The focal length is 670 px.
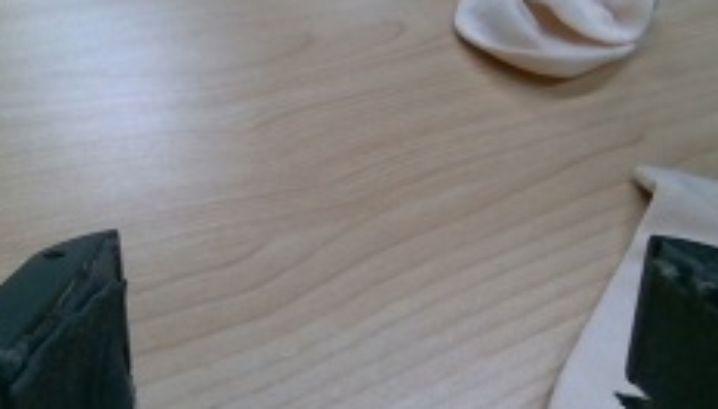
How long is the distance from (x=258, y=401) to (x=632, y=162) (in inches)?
6.54

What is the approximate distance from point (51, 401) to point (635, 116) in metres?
0.250

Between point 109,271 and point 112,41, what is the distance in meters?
0.173

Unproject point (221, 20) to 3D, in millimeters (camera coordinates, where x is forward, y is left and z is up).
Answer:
(265, 54, 71)

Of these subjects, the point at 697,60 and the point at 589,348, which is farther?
the point at 697,60

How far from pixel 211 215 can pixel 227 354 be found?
0.154 ft

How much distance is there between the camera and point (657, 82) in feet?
0.964

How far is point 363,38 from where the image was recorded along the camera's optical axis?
0.275 meters

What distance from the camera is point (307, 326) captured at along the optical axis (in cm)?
16.8

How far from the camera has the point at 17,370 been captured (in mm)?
65

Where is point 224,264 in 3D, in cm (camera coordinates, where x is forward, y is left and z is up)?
(17.7, 3.6, -1.6)

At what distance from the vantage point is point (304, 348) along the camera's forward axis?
163 millimetres

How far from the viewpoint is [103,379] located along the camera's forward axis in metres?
0.088

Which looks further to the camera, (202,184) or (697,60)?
(697,60)

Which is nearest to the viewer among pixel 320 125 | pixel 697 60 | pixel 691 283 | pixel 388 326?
pixel 691 283

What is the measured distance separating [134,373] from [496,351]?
0.090 metres

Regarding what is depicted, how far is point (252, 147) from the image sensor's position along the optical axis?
0.214 m

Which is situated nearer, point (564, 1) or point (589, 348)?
point (589, 348)

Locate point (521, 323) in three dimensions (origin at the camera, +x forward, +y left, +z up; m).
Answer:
(0.182, -0.043, -0.032)

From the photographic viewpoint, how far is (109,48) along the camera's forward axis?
238 millimetres

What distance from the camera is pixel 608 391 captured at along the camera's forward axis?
6.74 inches

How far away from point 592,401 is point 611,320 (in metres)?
0.029

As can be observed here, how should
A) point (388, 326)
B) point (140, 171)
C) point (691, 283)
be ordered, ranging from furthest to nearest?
point (140, 171) > point (388, 326) > point (691, 283)
